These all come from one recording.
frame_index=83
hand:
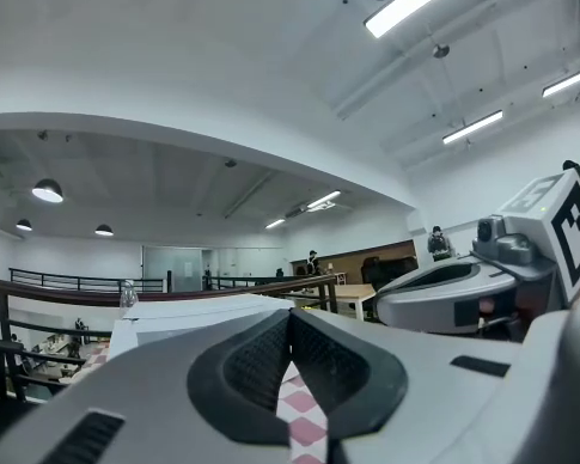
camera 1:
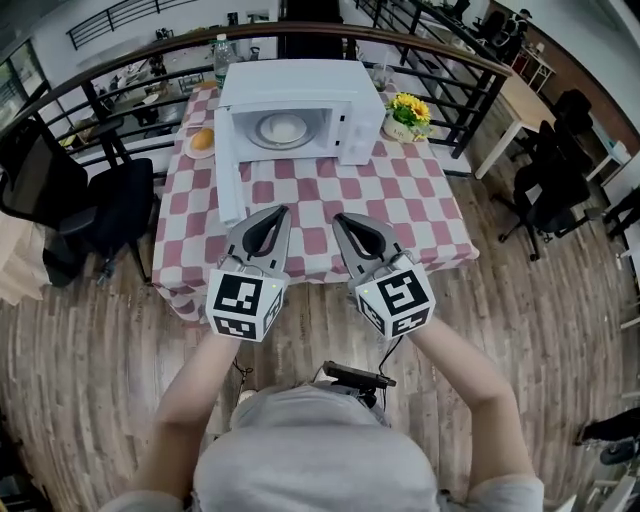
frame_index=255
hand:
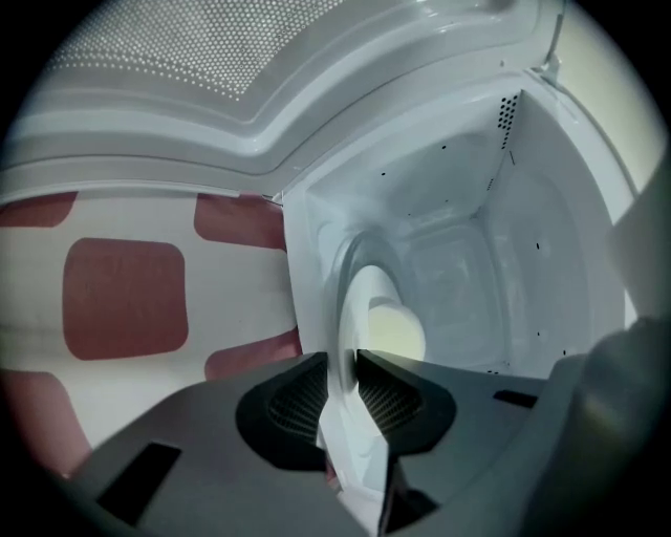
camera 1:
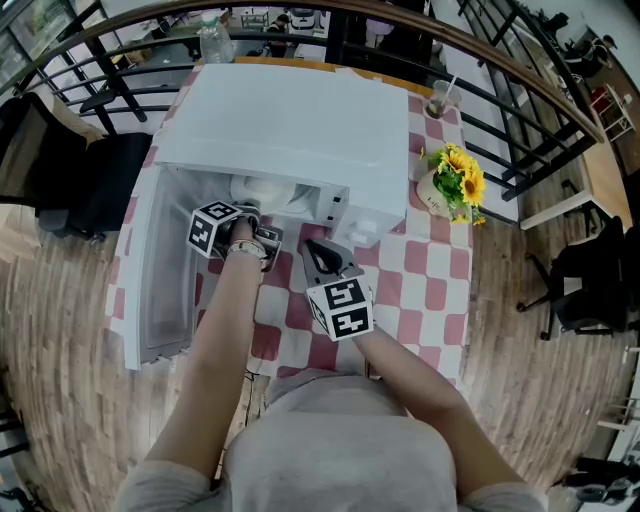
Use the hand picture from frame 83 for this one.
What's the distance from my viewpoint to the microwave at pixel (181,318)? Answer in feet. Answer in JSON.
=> {"estimate_ft": 1.2}
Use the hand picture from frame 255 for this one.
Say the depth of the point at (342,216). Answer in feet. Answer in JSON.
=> {"estimate_ft": 0.5}
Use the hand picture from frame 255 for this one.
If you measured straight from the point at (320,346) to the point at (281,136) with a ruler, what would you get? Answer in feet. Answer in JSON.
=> {"estimate_ft": 0.5}
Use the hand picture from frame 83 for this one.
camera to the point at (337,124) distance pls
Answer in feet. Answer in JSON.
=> {"estimate_ft": 8.3}
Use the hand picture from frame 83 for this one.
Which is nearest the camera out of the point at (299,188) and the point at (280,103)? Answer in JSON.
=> {"estimate": "point at (280,103)"}
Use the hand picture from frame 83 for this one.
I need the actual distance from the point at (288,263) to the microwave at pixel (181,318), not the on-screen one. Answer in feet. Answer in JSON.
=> {"estimate_ft": 18.3}
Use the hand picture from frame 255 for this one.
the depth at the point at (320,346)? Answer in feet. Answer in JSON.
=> {"estimate_ft": 0.4}
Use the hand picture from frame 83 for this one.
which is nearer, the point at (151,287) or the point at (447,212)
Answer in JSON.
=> {"estimate": "point at (447,212)"}
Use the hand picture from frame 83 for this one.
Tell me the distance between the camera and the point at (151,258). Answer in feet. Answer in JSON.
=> {"estimate_ft": 16.1}
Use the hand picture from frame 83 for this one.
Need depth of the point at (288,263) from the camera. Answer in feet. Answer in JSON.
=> {"estimate_ft": 19.3}
